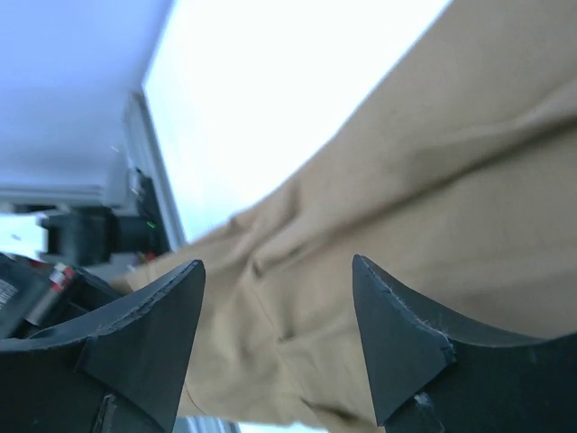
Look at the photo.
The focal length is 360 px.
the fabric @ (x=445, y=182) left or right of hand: right
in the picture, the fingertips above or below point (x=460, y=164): below
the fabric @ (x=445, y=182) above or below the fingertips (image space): above
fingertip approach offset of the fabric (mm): 68
